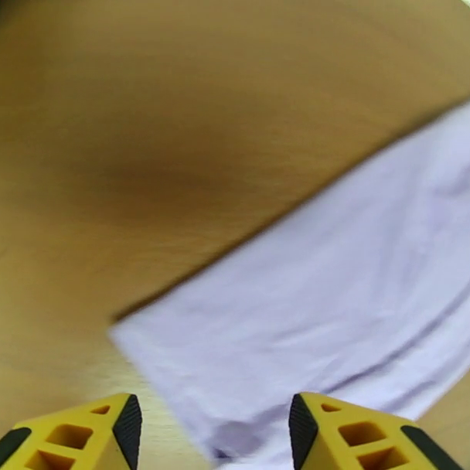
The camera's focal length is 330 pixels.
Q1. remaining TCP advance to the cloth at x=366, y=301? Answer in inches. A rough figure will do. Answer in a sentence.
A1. Ignoring sideways offset, the cloth at x=366, y=301 is ahead of the fingertips along the gripper's axis by 4 in.

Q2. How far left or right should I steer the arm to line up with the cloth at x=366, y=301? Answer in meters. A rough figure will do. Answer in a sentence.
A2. To line the gripper up with the cloth at x=366, y=301, it needs to move 0.10 m to the right.

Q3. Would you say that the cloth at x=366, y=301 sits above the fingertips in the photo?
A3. Yes.

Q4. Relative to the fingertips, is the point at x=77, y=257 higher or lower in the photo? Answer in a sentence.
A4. In the photo, the point at x=77, y=257 appears higher than the fingertips.

